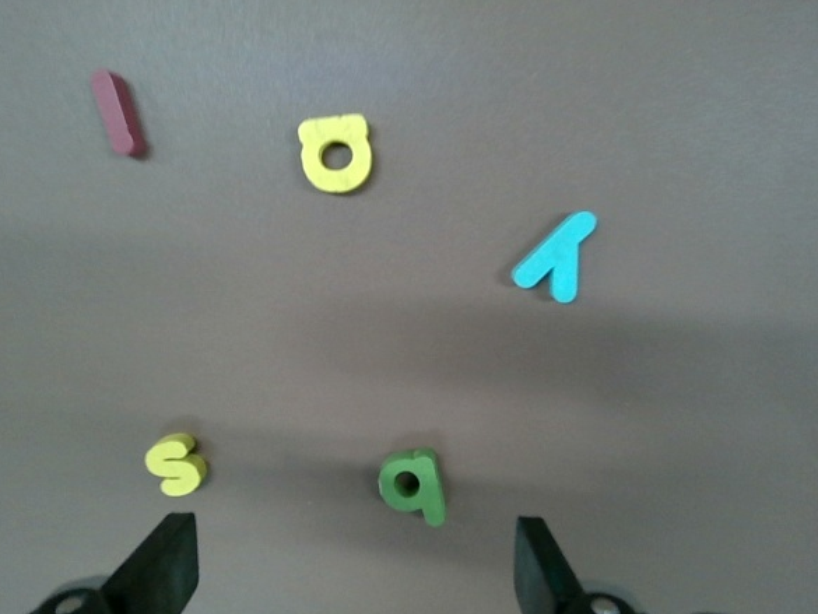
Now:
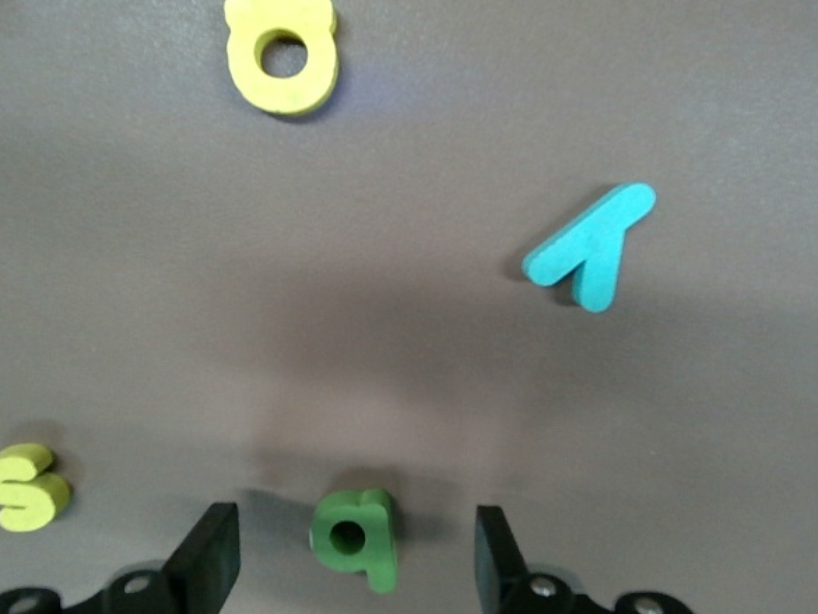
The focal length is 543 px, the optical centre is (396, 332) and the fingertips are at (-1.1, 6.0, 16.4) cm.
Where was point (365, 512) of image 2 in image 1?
[418, 463]
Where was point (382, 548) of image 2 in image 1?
[432, 491]
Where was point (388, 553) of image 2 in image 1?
[437, 494]
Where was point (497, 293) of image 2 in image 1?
[495, 296]
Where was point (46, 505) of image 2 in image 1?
[194, 475]
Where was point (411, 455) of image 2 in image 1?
[448, 420]
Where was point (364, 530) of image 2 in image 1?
[418, 477]
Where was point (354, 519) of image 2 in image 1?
[410, 469]
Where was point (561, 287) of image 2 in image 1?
[539, 287]
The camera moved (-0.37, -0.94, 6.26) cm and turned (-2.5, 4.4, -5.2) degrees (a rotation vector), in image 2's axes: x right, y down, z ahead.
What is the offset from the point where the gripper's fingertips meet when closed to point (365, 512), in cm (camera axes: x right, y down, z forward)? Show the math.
Same point in image 1: (418, 463)
Lens distortion: small
With the camera's turn undone = (418, 463) rotated by (2.5, -4.4, 5.2) degrees = (366, 438)
Shift in y = 438 − 512 = -74 px
Pixels from centre = 438 − 332 = 106 px
Depth = (focal length × move down − pixels from centre × move ahead) / shift = (543 × (-0.94) − 106 × 6.26) / (-74) = (-510.42 − 663.56) / (-74) = -1173.98 / (-74) = 15.9 cm
Right of the camera = (x − centre x) × depth / focal length = (365 − 396) × 15.9 / 543 = -0.9 cm
Down from the camera = (y − centre y) × depth / focal length = (512 − 332) × 15.9 / 543 = 5.3 cm
From the fingertips = (right, down, depth) − fingertips = (-0.9, 5.3, 15.9) − (-1.1, 6.0, 16.4) = (0.2, -0.7, -0.5) cm
If I closed now, would that point be between the fingertips? yes
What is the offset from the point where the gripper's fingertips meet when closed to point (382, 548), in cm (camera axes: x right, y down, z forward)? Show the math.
Same point in image 1: (432, 491)
Lens distortion: small
With the camera's turn undone = (432, 491) rotated by (2.5, -4.4, 5.2) degrees = (377, 466)
Shift in y = 466 − 548 = -82 px
Pixels from centre = 466 − 332 = 134 px
Depth = (focal length × move down − pixels from centre × move ahead) / shift = (543 × (-0.94) − 134 × 6.26) / (-82) = (-510.42 − 838.84) / (-82) = -1349.26 / (-82) = 16.5 cm
Right of the camera = (x − centre x) × depth / focal length = (382 − 396) × 16.5 / 543 = -0.4 cm
Down from the camera = (y − centre y) × depth / focal length = (548 − 332) × 16.5 / 543 = 6.6 cm
From the fingertips = (right, down, depth) − fingertips = (-0.4, 6.6, 16.5) − (-1.1, 6.0, 16.4) = (0.7, 0.6, 0.1) cm
If I closed now, would that point be between the fingertips? yes
